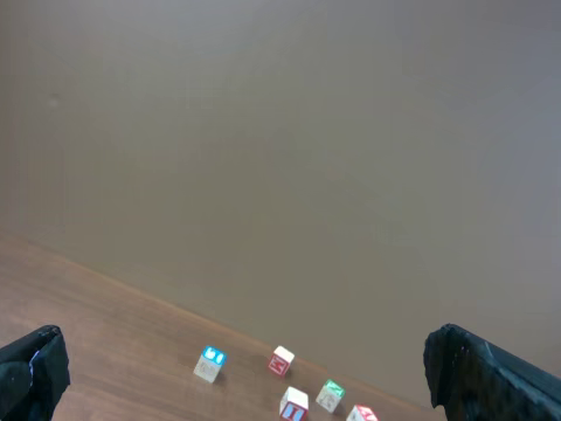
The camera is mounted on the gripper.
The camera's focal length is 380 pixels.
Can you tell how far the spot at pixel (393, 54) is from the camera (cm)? 59.2
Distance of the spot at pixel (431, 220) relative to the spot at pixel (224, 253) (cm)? 35.1
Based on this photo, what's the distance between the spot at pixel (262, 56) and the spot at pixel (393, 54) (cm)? 20.0
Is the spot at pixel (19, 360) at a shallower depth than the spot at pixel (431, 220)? yes
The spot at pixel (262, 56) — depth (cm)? 58.0
